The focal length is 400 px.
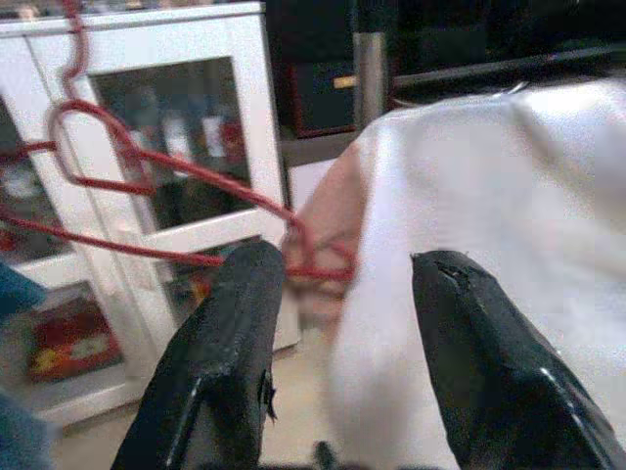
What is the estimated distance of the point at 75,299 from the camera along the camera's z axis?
2.680 ft

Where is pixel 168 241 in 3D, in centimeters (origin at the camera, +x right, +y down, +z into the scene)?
(-29.3, 0.8, 80.2)

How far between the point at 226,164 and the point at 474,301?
31.27 inches

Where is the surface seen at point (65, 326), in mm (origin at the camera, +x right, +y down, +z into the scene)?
(-540, 193, 860)

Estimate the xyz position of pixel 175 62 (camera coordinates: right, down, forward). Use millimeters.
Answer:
(-231, -292, 661)

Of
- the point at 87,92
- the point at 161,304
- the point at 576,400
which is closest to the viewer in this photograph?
the point at 576,400

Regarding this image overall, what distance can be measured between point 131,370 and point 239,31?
2.432 feet

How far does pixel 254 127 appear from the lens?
775 mm

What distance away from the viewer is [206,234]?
0.832 meters

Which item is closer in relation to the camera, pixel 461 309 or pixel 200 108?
pixel 461 309

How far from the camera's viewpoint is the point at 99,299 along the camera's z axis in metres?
0.778

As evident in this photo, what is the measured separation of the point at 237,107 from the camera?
0.777 meters

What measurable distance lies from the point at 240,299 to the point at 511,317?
47 mm

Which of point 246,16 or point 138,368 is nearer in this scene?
point 246,16

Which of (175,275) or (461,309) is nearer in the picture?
(461,309)

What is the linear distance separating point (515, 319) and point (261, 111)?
752mm

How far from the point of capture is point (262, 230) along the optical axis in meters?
0.881

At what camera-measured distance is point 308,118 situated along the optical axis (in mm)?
842

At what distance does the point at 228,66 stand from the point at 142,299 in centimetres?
49.7

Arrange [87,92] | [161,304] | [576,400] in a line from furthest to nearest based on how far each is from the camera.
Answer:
1. [161,304]
2. [87,92]
3. [576,400]

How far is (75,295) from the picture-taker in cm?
81.2

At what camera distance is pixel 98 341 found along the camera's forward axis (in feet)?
2.925

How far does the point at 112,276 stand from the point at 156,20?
1.541 ft
